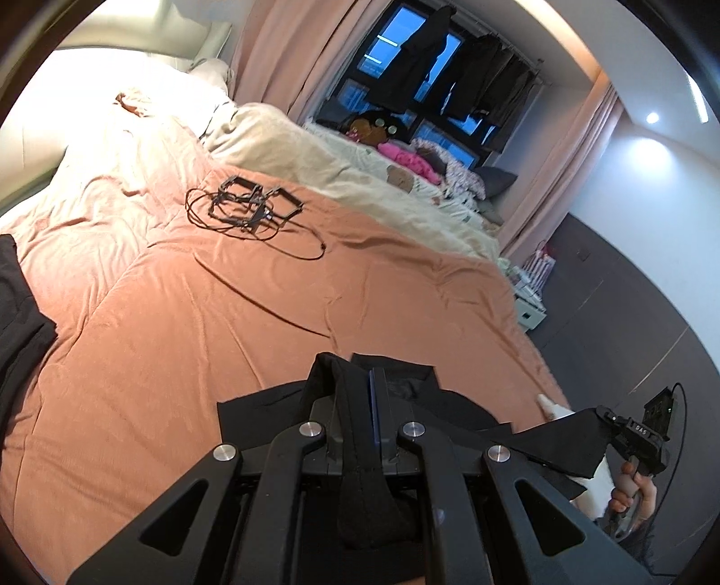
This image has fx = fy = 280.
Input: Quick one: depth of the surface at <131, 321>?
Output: about 30.0 centimetres
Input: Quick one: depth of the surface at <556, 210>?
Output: about 152.6 centimetres
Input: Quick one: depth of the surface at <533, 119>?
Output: about 171.0 centimetres
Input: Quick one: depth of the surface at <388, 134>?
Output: about 173.6 centimetres
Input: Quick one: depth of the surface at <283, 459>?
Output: about 6.5 centimetres
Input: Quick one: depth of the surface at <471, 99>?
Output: about 133.7 centimetres
